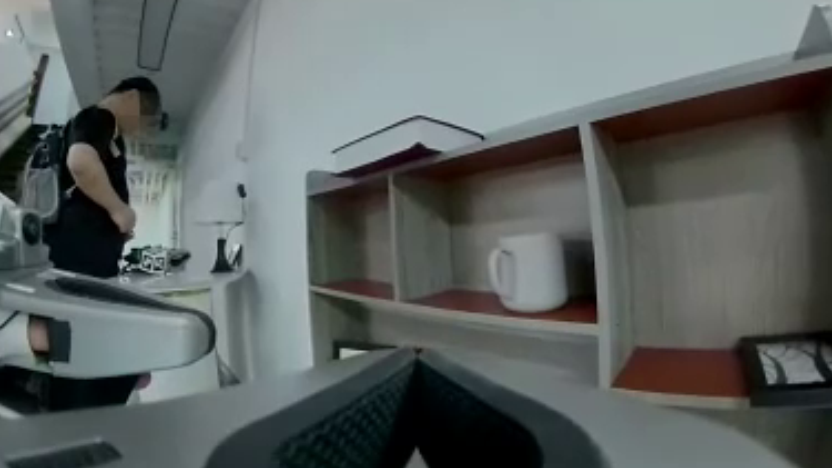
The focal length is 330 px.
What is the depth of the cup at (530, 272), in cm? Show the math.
Actual size ≈ 8.7 cm
Opposite edges: (491, 277), (564, 269)
Size in pixels = √((564 - 491)² + (277 - 269)²) = 73 px
Depth = focal length × actual size / size in pixels = 330 × 8.7 / 73 = 39.3 cm
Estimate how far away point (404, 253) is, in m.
0.522
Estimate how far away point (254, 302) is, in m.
1.356
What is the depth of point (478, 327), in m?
0.542
